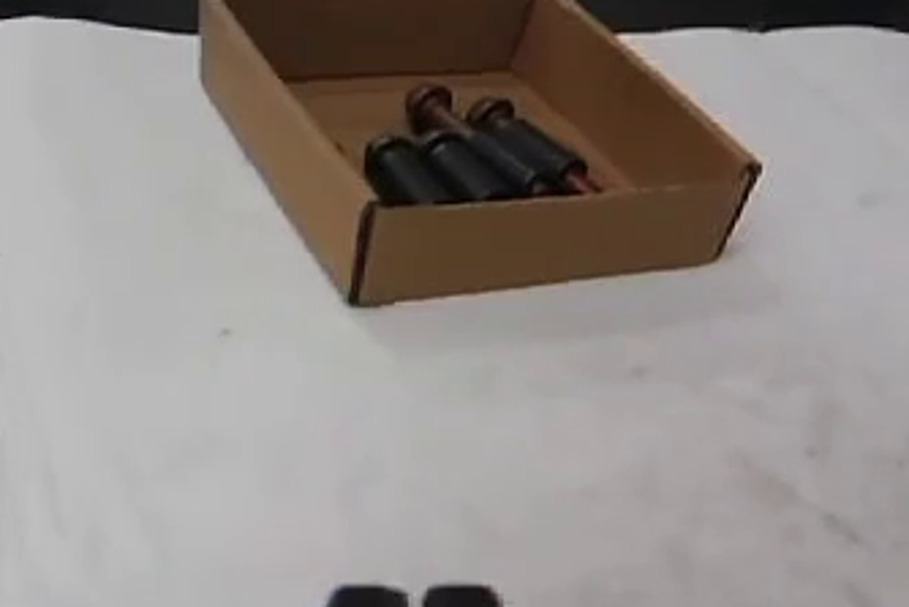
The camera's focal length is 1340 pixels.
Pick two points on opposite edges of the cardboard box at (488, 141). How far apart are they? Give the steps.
Real size ≈ 17.2 cm
Edges: (242, 145), (729, 138)
Size in the image = √((729 - 242)² + (145 - 138)²) = 487 px
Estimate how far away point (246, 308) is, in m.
0.407
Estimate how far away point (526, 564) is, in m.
0.341
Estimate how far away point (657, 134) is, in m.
0.504
